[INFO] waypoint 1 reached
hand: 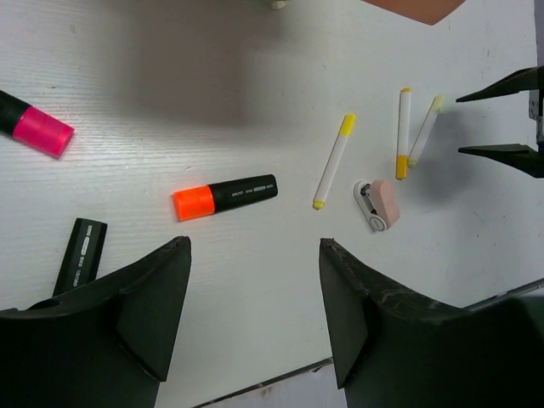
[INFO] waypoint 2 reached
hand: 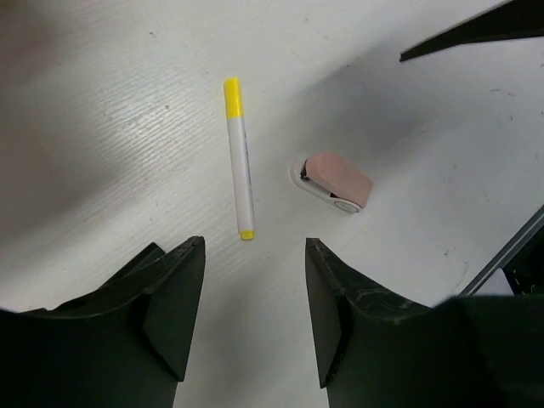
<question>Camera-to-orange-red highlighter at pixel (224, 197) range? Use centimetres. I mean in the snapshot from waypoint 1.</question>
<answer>31.5</answer>
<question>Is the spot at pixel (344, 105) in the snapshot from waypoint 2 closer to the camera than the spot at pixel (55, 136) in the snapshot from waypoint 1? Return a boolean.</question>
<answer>false</answer>
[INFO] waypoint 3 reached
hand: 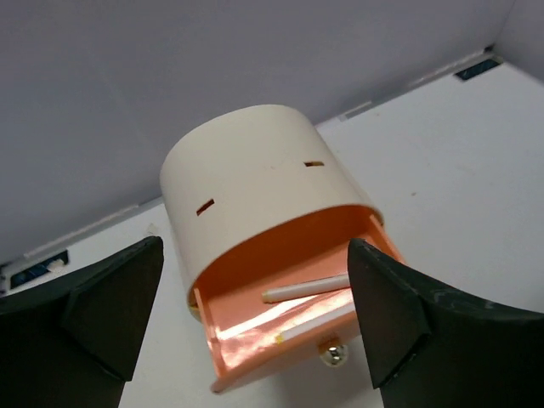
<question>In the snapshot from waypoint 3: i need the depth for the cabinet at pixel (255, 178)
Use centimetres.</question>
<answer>31.4</answer>
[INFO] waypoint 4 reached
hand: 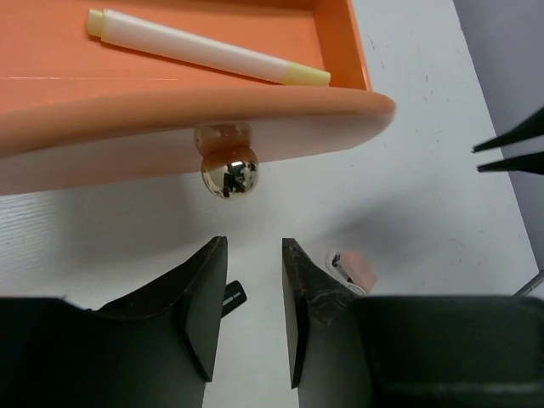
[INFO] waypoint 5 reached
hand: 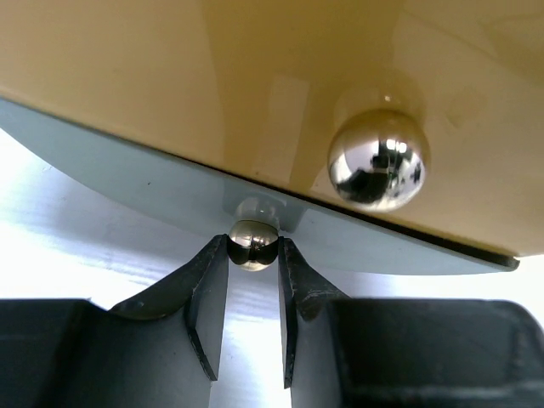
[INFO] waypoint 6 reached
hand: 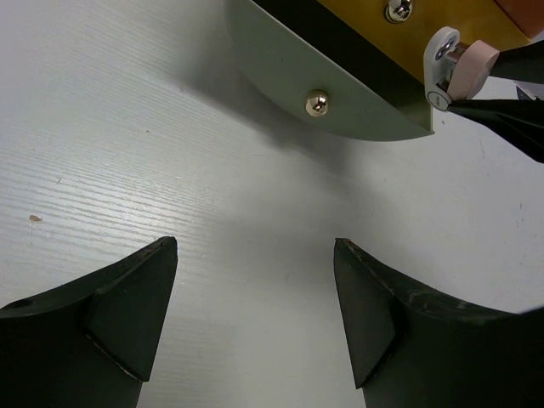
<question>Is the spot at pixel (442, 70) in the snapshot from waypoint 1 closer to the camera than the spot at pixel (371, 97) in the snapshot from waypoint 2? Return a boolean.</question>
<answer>false</answer>
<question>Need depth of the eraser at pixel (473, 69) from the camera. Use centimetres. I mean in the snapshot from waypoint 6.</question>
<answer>22.0</answer>
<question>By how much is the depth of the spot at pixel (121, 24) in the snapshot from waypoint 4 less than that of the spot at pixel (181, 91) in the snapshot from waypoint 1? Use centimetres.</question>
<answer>16.9</answer>
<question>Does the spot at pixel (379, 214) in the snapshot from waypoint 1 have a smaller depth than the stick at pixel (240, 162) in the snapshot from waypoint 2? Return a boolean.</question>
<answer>false</answer>
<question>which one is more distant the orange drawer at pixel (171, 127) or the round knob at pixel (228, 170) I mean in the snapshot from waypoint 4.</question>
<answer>round knob</answer>
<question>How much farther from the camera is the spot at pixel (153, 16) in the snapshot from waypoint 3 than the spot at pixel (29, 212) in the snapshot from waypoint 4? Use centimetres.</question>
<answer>15.8</answer>
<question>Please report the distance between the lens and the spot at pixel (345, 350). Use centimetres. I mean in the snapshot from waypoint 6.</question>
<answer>31.8</answer>
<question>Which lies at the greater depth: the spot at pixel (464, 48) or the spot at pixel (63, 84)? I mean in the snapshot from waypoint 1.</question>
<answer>spot at pixel (464, 48)</answer>
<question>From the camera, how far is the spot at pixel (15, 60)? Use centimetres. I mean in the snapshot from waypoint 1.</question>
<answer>25.2</answer>
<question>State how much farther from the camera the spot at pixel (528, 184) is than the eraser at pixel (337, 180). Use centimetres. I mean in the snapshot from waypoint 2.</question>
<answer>12.6</answer>
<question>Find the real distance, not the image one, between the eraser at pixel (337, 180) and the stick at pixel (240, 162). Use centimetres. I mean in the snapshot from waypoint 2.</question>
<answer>7.5</answer>
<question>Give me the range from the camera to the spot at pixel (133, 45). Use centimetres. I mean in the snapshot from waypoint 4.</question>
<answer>14.8</answer>
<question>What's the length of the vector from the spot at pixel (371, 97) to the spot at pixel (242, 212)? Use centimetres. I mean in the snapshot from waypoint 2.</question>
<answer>16.0</answer>
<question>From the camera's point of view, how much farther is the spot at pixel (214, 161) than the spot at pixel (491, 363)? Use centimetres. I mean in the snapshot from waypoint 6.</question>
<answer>24.1</answer>
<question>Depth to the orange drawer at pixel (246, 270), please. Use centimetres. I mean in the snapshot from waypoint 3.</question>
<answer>33.7</answer>
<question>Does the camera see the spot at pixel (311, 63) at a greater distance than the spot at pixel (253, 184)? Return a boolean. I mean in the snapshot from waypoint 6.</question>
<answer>false</answer>
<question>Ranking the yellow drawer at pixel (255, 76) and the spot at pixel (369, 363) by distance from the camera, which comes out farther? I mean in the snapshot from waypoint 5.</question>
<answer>yellow drawer at pixel (255, 76)</answer>
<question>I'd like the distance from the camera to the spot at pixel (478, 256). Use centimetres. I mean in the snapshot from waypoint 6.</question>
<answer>47.3</answer>
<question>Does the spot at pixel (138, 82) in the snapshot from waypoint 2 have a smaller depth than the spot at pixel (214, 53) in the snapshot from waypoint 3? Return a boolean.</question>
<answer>true</answer>
